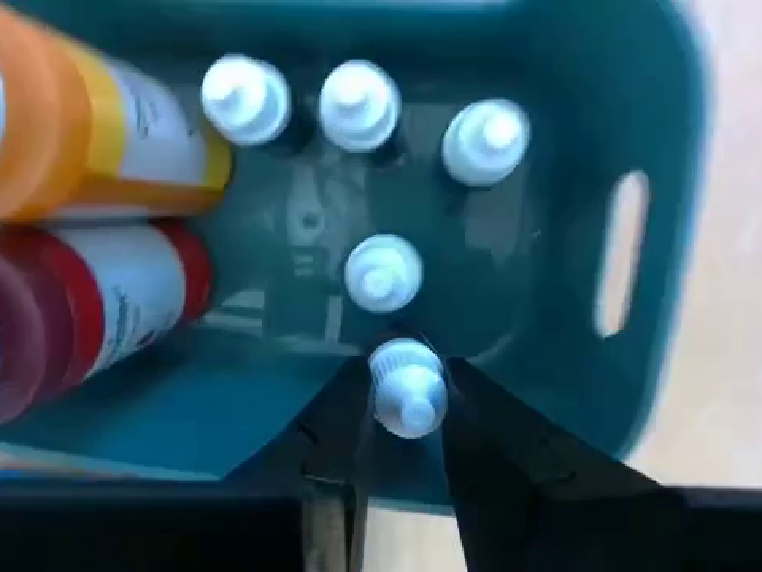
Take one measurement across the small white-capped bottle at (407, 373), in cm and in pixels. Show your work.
True span ~ 2.0 cm
Opposite edges: (403, 339), (415, 437)
Apparent span = sqrt((415 - 403)**2 + (437 - 339)**2) = 99 px
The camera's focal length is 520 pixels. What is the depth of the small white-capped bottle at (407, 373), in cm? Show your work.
Depth = focal length * true span / apparent span = 520 * 2.0 / 99 = 10.5 cm
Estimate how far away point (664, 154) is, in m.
0.092
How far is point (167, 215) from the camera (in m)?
0.134
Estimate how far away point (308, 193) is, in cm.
15.0
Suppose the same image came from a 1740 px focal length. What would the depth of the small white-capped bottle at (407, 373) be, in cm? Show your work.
Depth = focal length * true span / apparent span = 1740 * 2.0 / 99 = 35.2 cm
